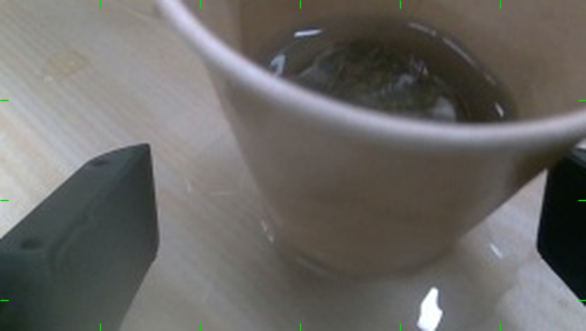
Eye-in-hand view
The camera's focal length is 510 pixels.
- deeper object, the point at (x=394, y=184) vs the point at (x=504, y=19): point at (x=504, y=19)
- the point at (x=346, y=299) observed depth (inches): 4.8
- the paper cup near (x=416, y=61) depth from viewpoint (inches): 4.7
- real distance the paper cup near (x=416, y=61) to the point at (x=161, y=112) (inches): 3.0
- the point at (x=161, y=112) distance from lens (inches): 5.9
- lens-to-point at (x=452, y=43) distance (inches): 4.6
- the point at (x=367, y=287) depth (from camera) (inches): 4.8
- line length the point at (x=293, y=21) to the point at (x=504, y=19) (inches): 1.9
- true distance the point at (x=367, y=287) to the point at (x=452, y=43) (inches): 2.4
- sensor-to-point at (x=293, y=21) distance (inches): 4.7
